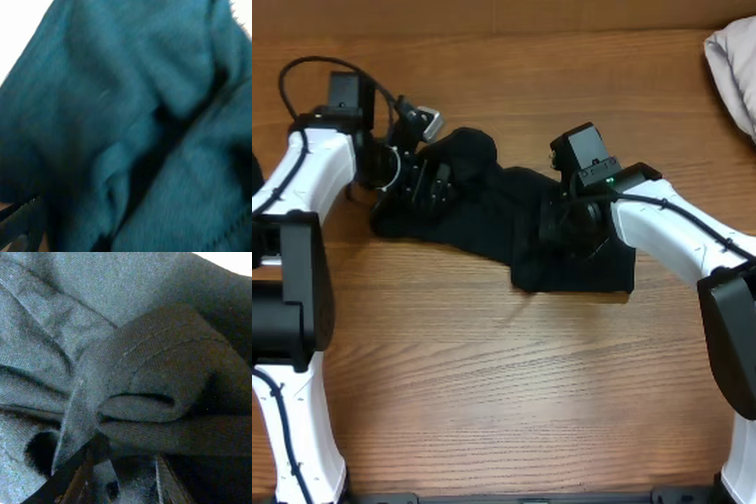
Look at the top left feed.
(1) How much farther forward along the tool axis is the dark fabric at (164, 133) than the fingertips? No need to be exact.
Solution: 3 cm
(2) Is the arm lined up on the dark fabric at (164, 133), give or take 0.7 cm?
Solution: no
